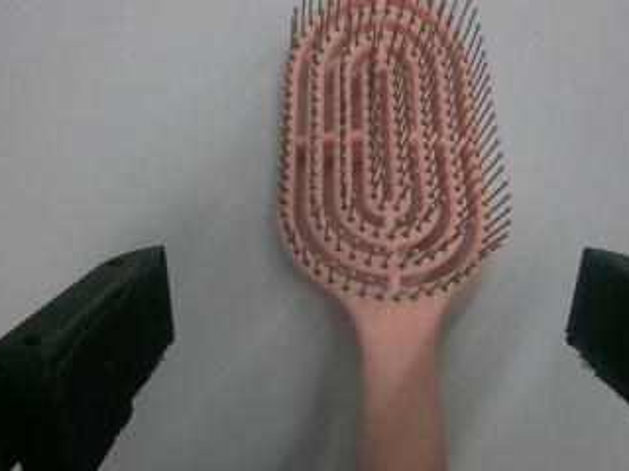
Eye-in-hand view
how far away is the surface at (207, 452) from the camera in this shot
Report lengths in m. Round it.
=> Approx. 0.13 metres.
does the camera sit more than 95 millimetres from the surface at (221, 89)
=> Yes.
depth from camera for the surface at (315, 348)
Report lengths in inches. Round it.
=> Approx. 5 inches.
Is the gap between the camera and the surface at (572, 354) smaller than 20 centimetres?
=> Yes.
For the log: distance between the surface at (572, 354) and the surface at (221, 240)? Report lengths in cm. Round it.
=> Approx. 12 centimetres.
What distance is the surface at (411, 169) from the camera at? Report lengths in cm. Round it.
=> Approx. 14 centimetres.
